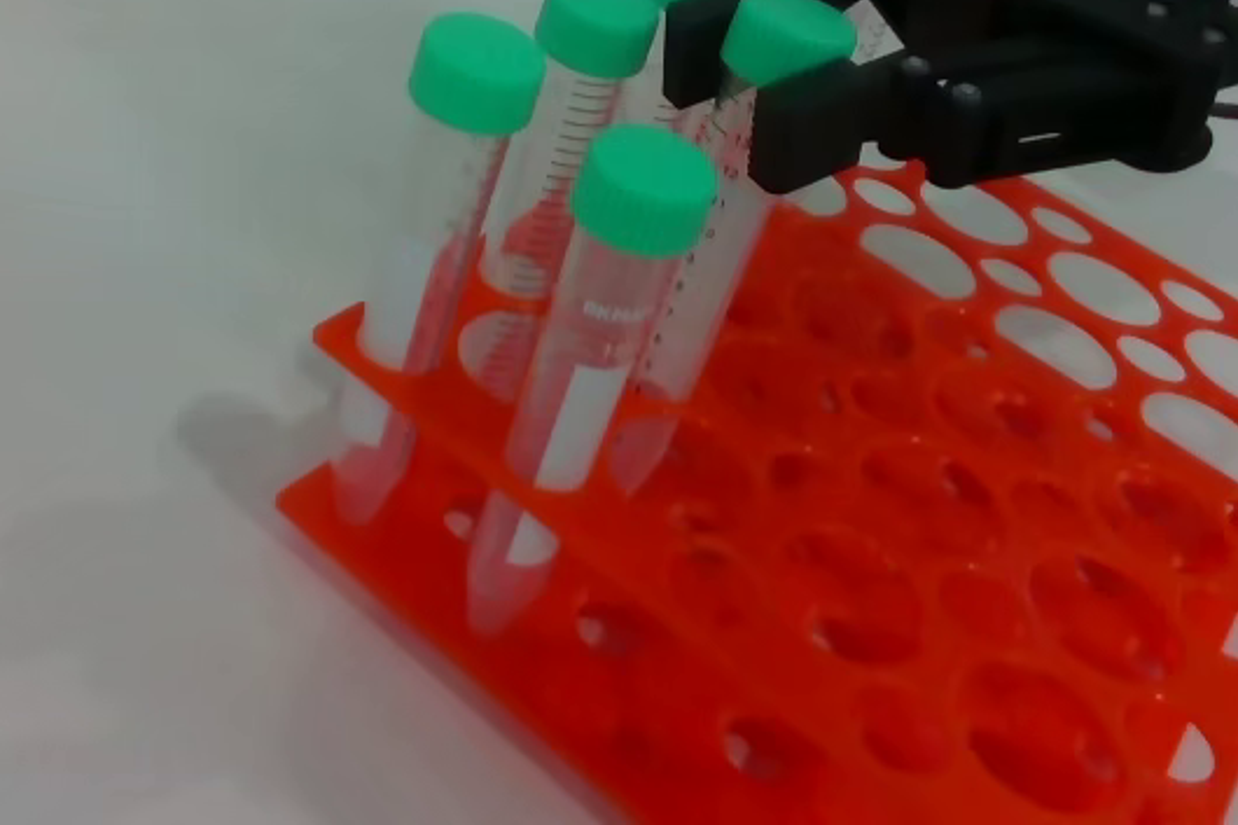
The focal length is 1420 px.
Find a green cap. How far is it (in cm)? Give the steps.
Position in the image: (475, 75)
Edges: (417, 57), (539, 92)
Size in pixels = √((539 - 417)² + (92 - 57)²) = 127 px
Actual size ≈ 1.9 cm
Depth = focal length · actual size / size in pixels = 1420 · 1.9 / 127 = 21.2 cm
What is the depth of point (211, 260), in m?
0.341
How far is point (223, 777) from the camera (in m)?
0.241
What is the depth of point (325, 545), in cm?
27.3
